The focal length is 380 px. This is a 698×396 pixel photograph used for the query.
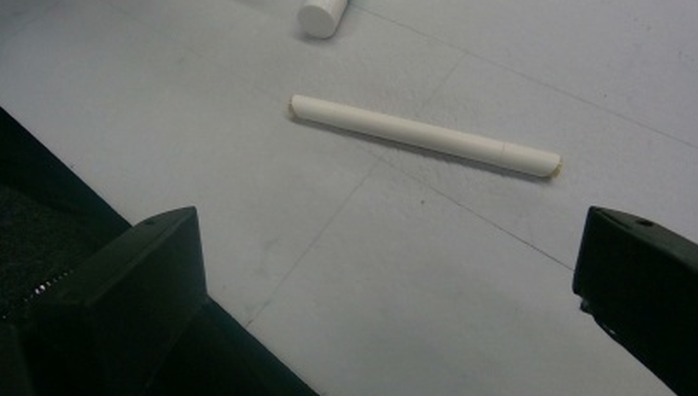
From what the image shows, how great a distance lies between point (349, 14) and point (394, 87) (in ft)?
0.24

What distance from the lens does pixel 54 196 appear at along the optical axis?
0.23m

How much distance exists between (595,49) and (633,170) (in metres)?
0.08

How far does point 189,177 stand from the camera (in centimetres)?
21.7

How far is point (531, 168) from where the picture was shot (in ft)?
0.61

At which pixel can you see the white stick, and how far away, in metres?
[425, 135], 0.198 metres

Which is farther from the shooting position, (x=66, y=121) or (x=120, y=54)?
(x=120, y=54)

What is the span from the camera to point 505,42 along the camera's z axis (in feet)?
0.76

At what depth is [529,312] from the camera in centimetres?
16.5

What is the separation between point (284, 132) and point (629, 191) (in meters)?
0.18

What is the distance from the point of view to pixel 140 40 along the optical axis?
0.898ft

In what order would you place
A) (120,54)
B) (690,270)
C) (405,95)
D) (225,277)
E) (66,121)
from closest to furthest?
(690,270)
(225,277)
(405,95)
(66,121)
(120,54)

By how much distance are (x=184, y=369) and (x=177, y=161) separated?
11.5 cm

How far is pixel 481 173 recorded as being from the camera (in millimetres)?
195

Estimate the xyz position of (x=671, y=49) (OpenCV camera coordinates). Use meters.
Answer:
(0.188, -0.087, 0.215)

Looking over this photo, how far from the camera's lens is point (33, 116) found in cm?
25.4

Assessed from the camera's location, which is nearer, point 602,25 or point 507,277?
point 507,277

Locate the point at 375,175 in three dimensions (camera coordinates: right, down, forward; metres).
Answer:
(0.015, -0.012, 0.202)
